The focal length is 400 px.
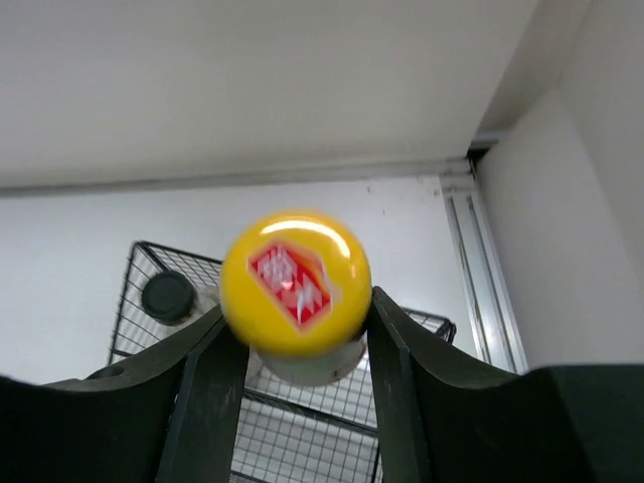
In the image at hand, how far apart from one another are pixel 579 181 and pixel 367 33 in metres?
0.299

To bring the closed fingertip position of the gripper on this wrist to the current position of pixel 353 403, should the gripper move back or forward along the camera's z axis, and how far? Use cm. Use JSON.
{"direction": "forward", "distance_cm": 32.5}

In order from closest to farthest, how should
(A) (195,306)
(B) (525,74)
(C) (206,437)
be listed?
(C) (206,437), (A) (195,306), (B) (525,74)

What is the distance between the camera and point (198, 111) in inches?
20.27

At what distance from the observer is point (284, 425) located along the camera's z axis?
1.518 feet

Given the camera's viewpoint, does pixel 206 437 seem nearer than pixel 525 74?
Yes

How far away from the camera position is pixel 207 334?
9.7cm

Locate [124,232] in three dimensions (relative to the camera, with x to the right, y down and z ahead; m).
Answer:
(-0.294, -0.017, 0.582)

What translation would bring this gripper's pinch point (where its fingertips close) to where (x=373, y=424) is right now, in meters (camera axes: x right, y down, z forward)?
(0.063, 0.191, 0.313)

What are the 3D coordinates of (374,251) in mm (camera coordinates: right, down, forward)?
(72, 9, 563)

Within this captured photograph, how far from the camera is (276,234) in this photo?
0.111m

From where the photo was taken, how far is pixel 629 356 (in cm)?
39.1

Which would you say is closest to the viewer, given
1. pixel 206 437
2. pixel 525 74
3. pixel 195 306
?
pixel 206 437

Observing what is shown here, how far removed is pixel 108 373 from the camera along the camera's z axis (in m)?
0.073

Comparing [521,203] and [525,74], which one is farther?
[521,203]

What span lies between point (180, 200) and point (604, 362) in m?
0.583

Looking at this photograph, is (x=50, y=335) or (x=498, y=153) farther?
(x=498, y=153)

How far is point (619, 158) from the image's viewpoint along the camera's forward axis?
40.2cm

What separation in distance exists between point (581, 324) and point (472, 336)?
0.123 meters

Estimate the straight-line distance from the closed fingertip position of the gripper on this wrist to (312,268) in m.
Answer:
0.044

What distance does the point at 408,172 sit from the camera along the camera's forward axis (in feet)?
2.056

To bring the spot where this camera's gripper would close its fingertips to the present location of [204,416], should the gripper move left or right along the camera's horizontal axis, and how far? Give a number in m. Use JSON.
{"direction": "left", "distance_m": 0.021}

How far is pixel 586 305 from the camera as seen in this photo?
44.5 centimetres

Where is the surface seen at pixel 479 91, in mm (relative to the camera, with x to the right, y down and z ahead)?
(204, -201, 518)

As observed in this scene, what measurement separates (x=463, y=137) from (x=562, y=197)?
0.175 meters

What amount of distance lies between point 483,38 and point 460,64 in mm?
38

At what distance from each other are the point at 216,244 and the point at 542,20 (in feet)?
1.599
